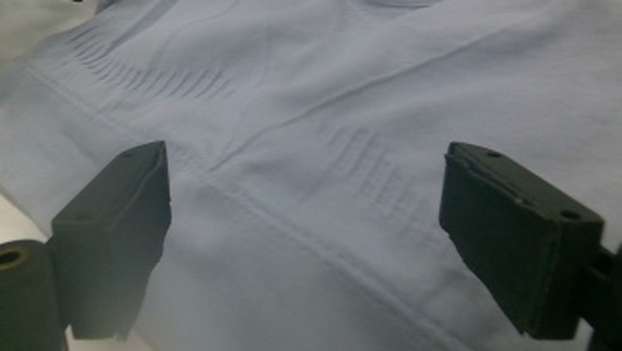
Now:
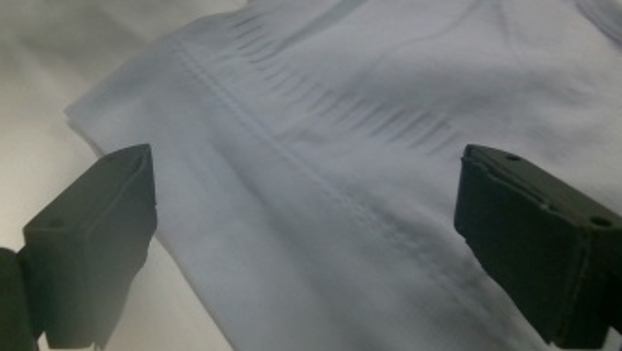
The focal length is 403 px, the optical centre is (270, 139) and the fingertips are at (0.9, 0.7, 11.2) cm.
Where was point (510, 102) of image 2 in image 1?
[259, 49]
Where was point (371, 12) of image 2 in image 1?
[177, 8]
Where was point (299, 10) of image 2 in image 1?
[127, 18]
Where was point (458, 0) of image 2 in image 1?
out of view
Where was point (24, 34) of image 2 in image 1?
out of view
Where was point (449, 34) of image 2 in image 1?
[229, 12]
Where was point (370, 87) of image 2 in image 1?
[165, 61]
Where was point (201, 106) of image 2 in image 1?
[48, 104]
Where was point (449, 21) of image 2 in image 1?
[229, 3]
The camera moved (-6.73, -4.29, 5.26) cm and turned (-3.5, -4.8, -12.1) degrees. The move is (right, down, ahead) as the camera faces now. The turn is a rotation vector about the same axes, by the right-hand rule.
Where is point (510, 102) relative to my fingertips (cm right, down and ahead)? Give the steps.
In image 1: (259, 49)
Lens distortion: small
Without the rotation = (259, 49) rotated by (3.5, 4.8, 12.1) degrees = (315, 26)
Disparity in x = 315 - 510 = -195 px
Pixels from centre = 315 - 270 = 45 px
Depth = (focal length * move right - pixels from centre * move ahead) / disparity = (403 * (-6.73) - 45 * 5.26) / (-195) = (-2712.19 - 236.7) / (-195) = -2948.89 / (-195) = 15.1 cm
Right of the camera = (x - centre x) * depth / focal length = (510 - 270) * 15.1 / 403 = 9.0 cm
Down from the camera = (y - centre y) * depth / focal length = (102 - 139) * 15.1 / 403 = -1.4 cm
From the fingertips = (right, down, depth) - fingertips = (9.0, -1.4, 15.1) - (0.9, 0.7, 11.2) = (8.1, -2.1, 3.9) cm
If I closed now, would that point be between the fingertips? no
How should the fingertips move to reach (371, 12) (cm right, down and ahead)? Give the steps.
In image 1: (177, 8)
Lens distortion: small
Without the rotation = (177, 8) rotated by (3.5, 4.8, 12.1) degrees = (242, -31)
Disparity in x = 242 - 371 = -129 px
Pixels from centre = 242 - 270 = -28 px
Depth = (focal length * move right - pixels from centre * move ahead) / disparity = (403 * (-6.73) - (-28) * 5.26) / (-129) = (-2712.19 - (-147.28)) / (-129) = -2564.91 / (-129) = 19.9 cm
Right of the camera = (x - centre x) * depth / focal length = (371 - 270) * 19.9 / 403 = 5.0 cm
Down from the camera = (y - centre y) * depth / focal length = (12 - 139) * 19.9 / 403 = -6.3 cm
From the fingertips = (right, down, depth) - fingertips = (5.0, -6.3, 19.9) - (0.9, 0.7, 11.2) = (4.1, -7.0, 8.7) cm
If I closed now, would that point be between the fingertips? no
